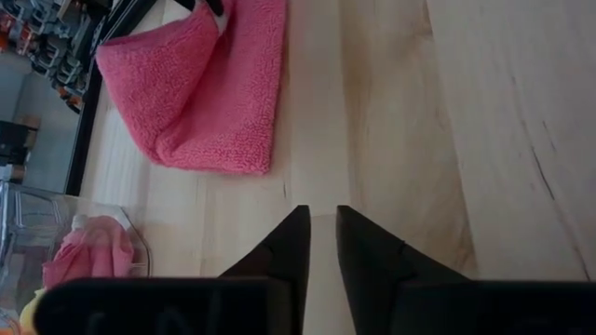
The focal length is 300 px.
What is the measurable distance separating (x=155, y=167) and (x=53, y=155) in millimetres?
4552

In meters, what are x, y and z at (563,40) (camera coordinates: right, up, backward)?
(0.096, 0.047, -0.109)

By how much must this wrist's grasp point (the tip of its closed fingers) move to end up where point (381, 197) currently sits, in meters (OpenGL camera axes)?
(0.028, 0.006, -0.033)

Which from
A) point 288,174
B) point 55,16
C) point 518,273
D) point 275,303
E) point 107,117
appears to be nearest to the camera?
point 275,303

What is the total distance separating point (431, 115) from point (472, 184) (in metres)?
0.04

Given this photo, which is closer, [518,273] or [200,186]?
[518,273]

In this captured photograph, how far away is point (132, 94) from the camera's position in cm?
19.4

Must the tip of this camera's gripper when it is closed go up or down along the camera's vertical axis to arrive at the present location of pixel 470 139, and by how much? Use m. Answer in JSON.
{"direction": "up", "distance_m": 0.032}

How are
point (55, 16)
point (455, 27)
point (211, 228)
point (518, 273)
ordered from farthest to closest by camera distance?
point (55, 16) > point (211, 228) > point (455, 27) > point (518, 273)

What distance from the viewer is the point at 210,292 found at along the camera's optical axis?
34mm

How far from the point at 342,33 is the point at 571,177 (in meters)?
0.14

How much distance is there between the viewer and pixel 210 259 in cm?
21.9

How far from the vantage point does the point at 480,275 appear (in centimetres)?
11.0

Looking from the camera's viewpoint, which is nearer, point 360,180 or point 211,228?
point 360,180

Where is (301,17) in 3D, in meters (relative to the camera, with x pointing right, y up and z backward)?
(0.001, 0.107, -0.211)

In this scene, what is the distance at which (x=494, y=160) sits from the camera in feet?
0.38

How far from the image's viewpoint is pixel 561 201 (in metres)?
0.10

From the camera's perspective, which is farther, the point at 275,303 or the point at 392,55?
the point at 392,55

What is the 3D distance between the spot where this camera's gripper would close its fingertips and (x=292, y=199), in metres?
0.07

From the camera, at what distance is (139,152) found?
357mm

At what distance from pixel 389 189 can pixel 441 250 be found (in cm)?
3.5

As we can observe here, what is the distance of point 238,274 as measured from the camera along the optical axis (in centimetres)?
6.1

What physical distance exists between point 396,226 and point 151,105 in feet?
0.57

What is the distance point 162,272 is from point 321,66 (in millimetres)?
215

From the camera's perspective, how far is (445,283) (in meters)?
0.06

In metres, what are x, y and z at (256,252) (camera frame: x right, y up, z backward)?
(-0.010, -0.019, -0.070)

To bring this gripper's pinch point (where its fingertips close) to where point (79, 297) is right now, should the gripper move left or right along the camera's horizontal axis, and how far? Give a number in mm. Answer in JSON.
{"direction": "left", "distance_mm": 35}
